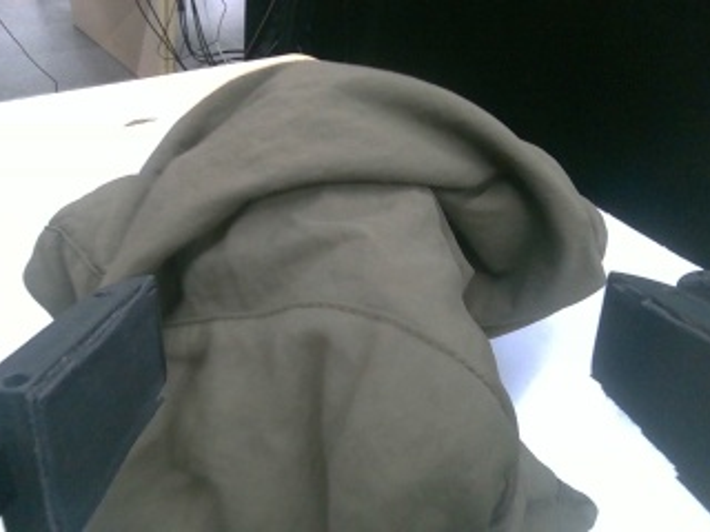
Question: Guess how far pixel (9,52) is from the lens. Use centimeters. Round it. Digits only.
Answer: 152

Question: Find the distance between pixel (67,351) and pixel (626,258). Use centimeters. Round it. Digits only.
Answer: 40

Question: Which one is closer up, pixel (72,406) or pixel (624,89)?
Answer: pixel (72,406)

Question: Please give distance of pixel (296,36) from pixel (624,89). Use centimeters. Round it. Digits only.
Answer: 92

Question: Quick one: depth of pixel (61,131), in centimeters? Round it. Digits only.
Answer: 34

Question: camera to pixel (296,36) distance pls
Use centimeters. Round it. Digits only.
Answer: 136

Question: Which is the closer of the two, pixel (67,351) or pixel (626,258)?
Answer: pixel (67,351)

